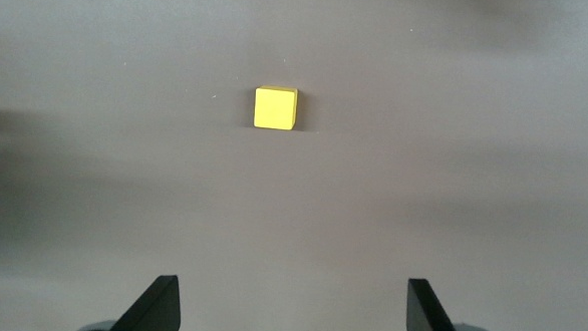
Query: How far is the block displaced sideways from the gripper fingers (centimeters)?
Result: Left 4.6 cm
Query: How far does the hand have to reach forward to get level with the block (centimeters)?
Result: 34.2 cm
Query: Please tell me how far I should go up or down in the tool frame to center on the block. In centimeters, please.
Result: Up 6.9 cm
